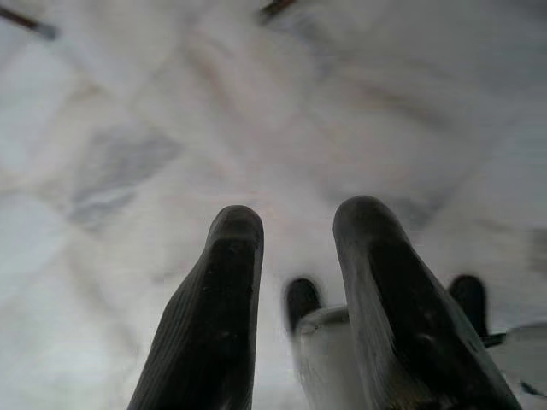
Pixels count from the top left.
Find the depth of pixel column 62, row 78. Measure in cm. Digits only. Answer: 77.0
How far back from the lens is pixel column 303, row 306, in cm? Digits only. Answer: 59.4
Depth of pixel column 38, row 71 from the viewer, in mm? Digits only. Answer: 781
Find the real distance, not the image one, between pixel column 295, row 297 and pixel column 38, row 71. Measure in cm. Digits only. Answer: 76.0
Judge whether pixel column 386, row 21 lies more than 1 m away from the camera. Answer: No
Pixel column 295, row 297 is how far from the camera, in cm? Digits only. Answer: 60.7
